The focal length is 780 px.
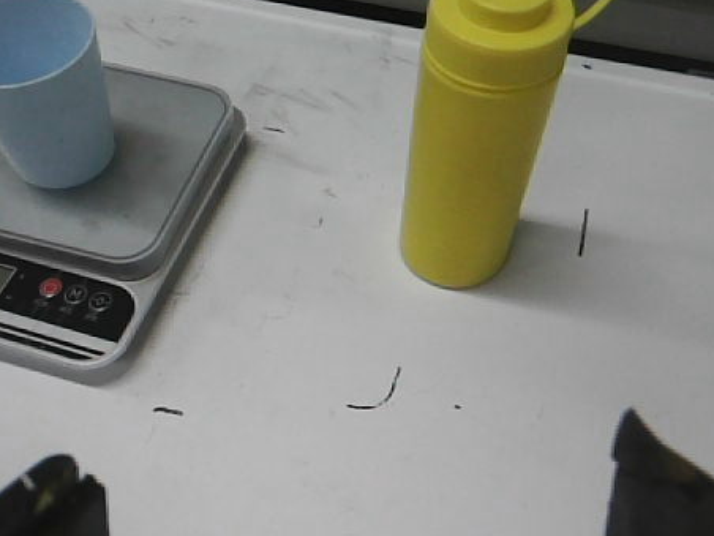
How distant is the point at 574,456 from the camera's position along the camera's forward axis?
38.9 centimetres

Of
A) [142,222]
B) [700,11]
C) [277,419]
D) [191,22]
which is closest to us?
[277,419]

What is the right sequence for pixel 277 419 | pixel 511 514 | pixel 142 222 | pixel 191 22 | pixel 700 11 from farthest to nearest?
1. pixel 191 22
2. pixel 700 11
3. pixel 142 222
4. pixel 277 419
5. pixel 511 514

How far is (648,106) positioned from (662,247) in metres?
0.126

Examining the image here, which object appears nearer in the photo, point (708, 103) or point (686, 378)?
point (686, 378)

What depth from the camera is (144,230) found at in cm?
41.9

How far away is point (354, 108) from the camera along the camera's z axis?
0.541 meters

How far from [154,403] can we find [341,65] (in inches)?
11.45

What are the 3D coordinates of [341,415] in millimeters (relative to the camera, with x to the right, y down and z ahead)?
(-8, 76, 398)

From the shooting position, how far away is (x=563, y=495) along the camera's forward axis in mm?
375

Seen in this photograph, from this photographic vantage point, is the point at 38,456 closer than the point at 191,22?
Yes

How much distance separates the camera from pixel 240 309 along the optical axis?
435mm

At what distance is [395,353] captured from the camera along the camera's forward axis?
16.59 inches

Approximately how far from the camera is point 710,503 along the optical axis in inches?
3.58

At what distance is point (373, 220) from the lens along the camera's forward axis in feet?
1.572

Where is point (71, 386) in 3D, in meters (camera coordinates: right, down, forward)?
(-0.149, 0.062, 0.401)

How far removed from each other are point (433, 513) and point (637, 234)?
8.70 inches

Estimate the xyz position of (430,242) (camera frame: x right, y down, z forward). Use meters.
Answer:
(0.040, -0.014, 0.424)

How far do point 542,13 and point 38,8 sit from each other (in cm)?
25.5

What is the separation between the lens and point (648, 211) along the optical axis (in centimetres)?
49.2

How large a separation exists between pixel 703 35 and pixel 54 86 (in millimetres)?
432

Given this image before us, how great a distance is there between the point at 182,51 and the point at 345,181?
174 mm

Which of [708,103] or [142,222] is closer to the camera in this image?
[142,222]
